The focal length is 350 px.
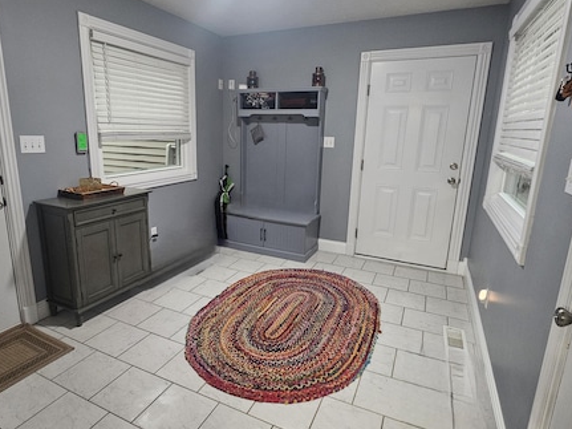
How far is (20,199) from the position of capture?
2.20 metres

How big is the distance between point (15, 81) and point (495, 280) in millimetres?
3240

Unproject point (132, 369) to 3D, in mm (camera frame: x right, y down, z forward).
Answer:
(-913, 910, 2012)

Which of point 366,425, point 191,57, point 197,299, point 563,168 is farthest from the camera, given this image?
point 191,57

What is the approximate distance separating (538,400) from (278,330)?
1.55m

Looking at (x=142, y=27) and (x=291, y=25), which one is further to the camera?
(x=291, y=25)

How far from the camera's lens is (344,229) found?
401 cm

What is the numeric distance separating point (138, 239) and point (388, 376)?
80.0 inches

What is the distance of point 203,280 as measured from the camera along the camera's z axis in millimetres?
3235

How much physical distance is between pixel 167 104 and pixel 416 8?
2.43 metres

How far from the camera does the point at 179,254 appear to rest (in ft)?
12.1

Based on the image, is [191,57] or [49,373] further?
[191,57]

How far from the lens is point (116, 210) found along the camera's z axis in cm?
251

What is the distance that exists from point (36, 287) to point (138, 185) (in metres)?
1.19

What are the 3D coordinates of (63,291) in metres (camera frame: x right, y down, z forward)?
(-1.58, 0.54, 2.36)

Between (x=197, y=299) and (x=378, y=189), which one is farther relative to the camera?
(x=378, y=189)

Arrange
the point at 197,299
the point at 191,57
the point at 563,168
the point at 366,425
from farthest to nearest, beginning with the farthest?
1. the point at 191,57
2. the point at 197,299
3. the point at 366,425
4. the point at 563,168

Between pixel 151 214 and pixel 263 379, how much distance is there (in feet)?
6.42

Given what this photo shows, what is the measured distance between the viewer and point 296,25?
11.9ft

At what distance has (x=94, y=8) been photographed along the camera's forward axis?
8.21 ft

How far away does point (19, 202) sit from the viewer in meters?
2.20

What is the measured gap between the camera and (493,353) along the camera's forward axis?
2072 millimetres

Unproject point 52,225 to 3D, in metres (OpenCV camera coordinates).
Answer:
(-1.61, 0.07, 2.28)
